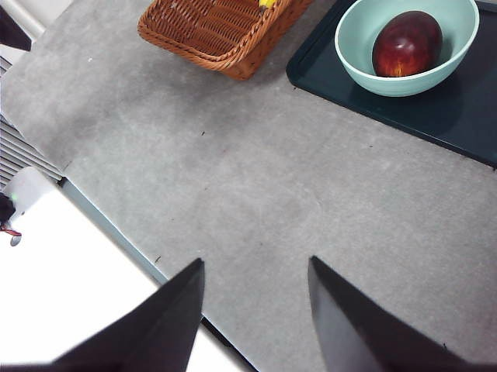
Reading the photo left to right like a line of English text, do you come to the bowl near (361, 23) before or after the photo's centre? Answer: after
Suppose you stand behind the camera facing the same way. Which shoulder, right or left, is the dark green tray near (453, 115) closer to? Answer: right
